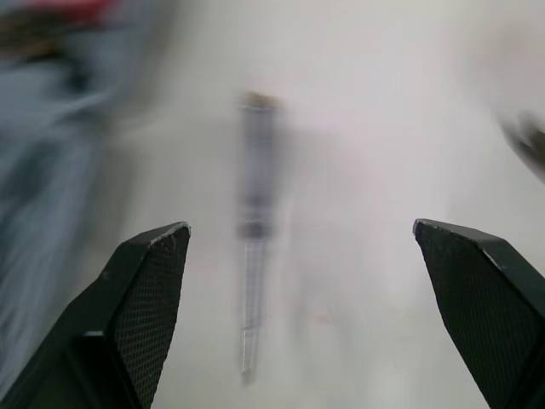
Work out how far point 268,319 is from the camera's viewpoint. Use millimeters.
approximately 146 mm
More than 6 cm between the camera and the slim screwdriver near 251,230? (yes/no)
yes
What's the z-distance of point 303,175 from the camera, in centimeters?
approximately 16.0 cm
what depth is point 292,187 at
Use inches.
approximately 6.3 in
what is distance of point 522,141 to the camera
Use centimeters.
approximately 16.1 cm
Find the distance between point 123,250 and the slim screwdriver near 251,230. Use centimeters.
approximately 8.7 cm
